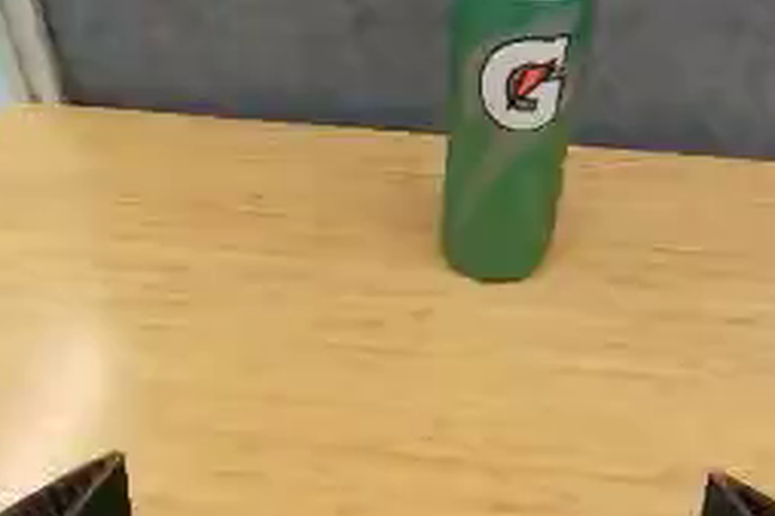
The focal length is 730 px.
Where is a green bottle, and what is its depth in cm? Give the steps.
Location: (523, 13)
Opposite edges: (448, 80), (570, 93)
Size in pixels = √((570 − 448)² + (93 − 80)²) = 123 px
Physical size ≈ 6.7 cm
Distance from the camera = focal length × physical size / size in pixels = 730 × 6.7 / 123 = 39.8 cm
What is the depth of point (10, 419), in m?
0.379
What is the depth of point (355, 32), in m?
0.615
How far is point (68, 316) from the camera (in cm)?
44.3
